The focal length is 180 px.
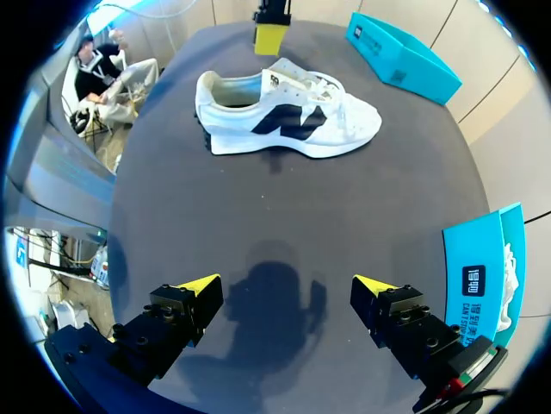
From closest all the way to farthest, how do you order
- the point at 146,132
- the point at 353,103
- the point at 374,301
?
1. the point at 374,301
2. the point at 353,103
3. the point at 146,132

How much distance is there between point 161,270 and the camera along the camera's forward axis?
212 mm

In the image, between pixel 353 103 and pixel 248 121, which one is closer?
pixel 248 121

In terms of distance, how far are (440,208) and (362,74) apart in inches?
15.36

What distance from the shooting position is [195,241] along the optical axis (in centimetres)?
22.7

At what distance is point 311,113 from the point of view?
208mm

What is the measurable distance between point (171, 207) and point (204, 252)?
8.9cm

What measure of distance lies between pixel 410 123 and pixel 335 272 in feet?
1.248

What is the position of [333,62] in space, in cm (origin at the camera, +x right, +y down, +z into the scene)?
(12.7, -41.1, 36.1)

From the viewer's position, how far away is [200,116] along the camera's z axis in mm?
189

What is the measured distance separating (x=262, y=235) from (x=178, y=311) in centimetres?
17.8

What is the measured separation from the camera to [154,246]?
0.719ft

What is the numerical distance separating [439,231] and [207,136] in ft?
1.516

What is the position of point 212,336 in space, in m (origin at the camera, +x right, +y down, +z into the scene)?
(-0.106, 0.175, 0.194)

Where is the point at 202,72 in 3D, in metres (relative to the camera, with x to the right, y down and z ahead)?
(-0.216, -0.355, 0.323)

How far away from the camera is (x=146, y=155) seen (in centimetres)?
25.6

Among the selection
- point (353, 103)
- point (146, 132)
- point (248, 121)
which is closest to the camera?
point (248, 121)

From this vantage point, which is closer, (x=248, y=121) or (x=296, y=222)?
(x=248, y=121)

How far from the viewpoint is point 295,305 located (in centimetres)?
21.6

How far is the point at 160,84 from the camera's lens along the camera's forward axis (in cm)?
31.2

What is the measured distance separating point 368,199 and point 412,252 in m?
0.121

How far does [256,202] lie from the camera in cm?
24.7

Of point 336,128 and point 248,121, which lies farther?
point 336,128
